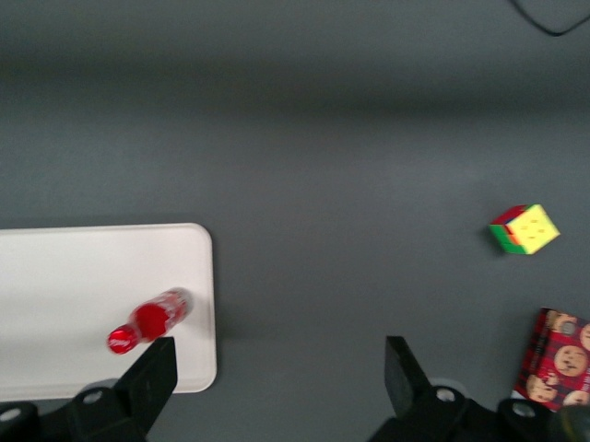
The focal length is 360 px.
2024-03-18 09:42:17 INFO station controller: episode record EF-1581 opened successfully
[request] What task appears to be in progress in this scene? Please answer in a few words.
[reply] Robotic tabletop object manipulation
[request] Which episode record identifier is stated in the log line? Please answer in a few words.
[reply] EF-1581
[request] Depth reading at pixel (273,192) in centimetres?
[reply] 57.5cm
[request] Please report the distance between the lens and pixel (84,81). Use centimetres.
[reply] 57.0cm
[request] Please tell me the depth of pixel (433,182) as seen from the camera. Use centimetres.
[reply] 58.1cm
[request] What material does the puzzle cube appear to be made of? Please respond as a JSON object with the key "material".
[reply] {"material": "plastic"}
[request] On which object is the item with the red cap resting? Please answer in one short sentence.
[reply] The item with the red cap is resting on the white tray.
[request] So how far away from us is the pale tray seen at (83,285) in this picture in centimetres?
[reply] 56.4cm
